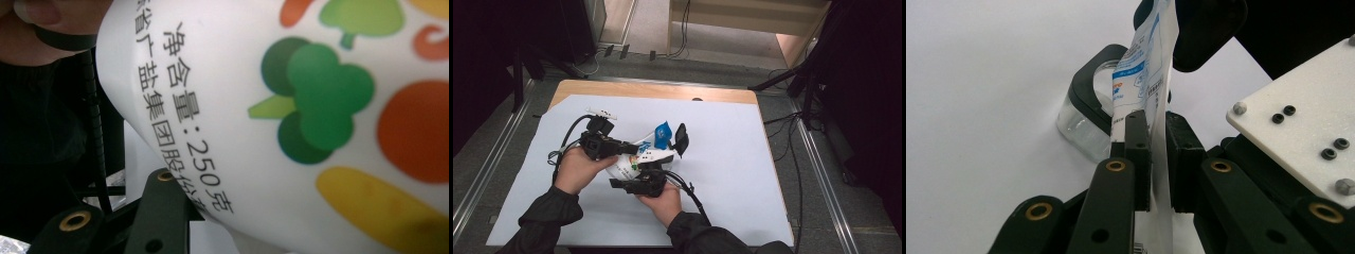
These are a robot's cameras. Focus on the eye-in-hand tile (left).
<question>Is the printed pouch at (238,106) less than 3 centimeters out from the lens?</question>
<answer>No</answer>
